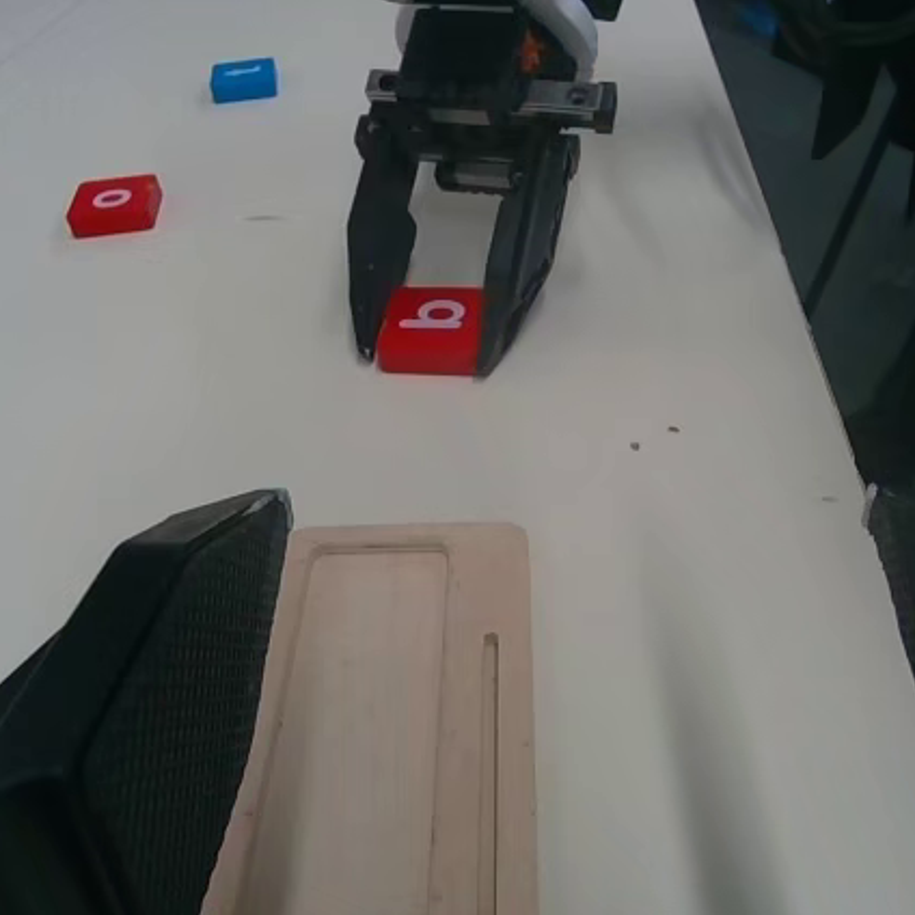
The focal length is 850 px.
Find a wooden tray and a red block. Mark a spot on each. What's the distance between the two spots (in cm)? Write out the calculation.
Wooden tray: at (378, 836), depth ≈ 16.1 cm
Red block: at (119, 203), depth ≈ 32.6 cm
Gap in the image plane ≈ 21.0 cm
Depth gap = 32.6 − 16.1 = 16.5 cm
Straight-line distance = √(gap in the image plane² + depth gap²) = √(21.0² + 16.5²) = 26.7 cm
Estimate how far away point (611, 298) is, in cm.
28.5
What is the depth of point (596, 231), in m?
0.32
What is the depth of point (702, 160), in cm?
35.8
